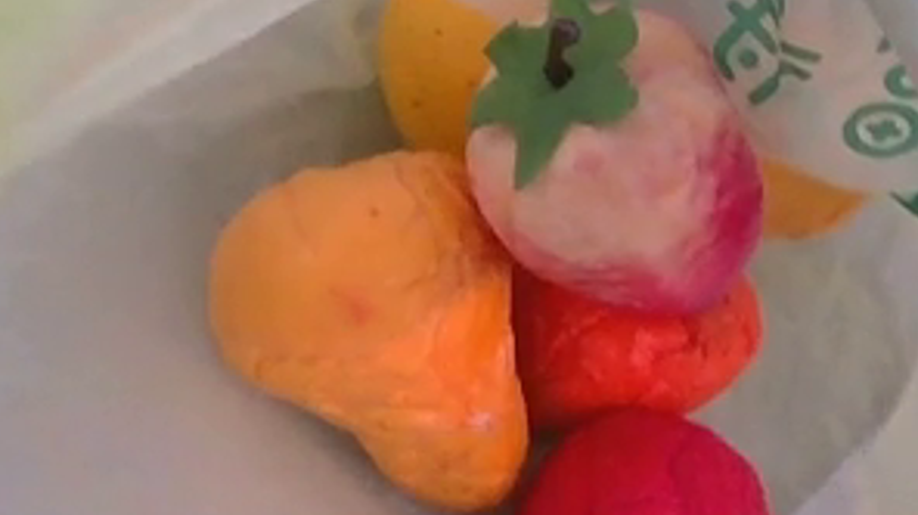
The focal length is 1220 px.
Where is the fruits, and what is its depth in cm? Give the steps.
Location: (590, 361)
Edges: (519, 349), (758, 349)
Apparent span = 758 - 519 = 239 px
Physical span: about 5.7 cm
Depth = focal length * physical span / apparent span = 1220 * 5.7 / 239 = 29.1 cm
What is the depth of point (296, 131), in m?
0.318
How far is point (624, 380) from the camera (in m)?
0.272
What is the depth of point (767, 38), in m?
0.241
